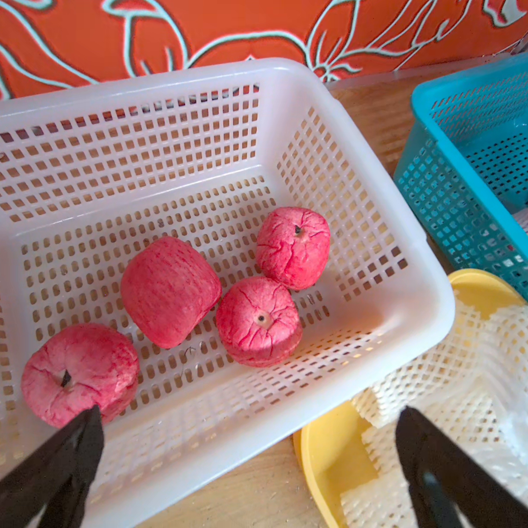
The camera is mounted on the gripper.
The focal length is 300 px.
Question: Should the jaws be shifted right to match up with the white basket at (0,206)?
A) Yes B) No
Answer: B

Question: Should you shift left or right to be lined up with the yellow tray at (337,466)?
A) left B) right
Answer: B

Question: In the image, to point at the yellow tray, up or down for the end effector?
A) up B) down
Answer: B

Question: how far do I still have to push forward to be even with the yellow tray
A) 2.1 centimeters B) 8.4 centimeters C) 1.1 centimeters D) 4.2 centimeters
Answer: B

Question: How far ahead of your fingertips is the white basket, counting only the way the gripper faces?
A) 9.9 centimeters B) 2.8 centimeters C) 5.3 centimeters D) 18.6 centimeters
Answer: D

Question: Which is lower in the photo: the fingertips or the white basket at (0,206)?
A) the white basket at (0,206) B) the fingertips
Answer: B

